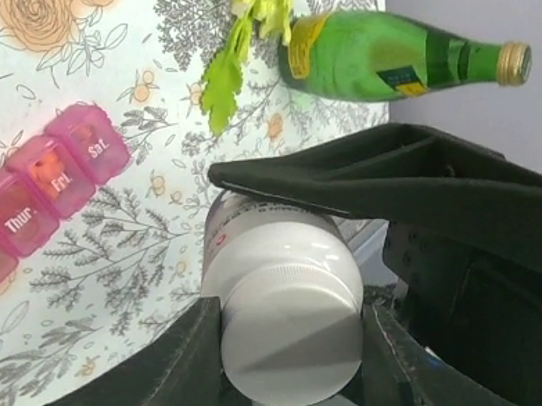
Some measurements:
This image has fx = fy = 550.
Q: How far across, left or right, is the green bottle at pixel (344, 56) from the jaws (cm)? Tell me briefly.
A: Maybe 3.3 centimetres to the right.
Q: Euclidean distance, fingertips → the white bottle at pixel (283, 272) (cm)? Answer in a sentence.
A: I estimate 1.4 centimetres.
Q: How far ahead of the fingertips, in the direction they point, is the green bottle at pixel (344, 56) (cm)? Tell me briefly.
A: Approximately 28.2 centimetres.
